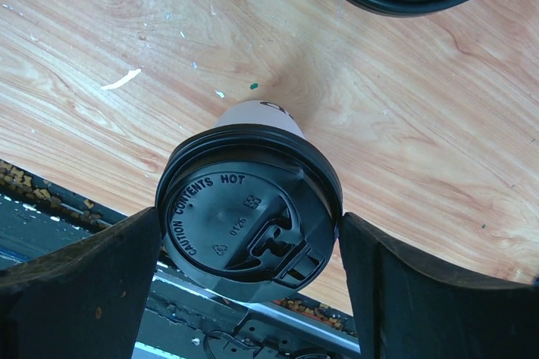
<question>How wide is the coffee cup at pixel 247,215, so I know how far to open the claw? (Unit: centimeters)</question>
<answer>8.5 cm</answer>
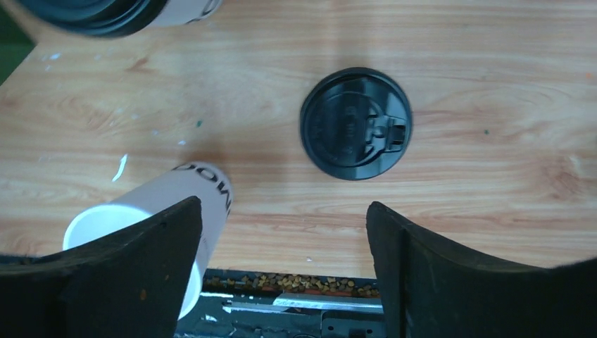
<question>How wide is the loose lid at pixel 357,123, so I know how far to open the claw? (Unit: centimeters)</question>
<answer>8.5 cm</answer>
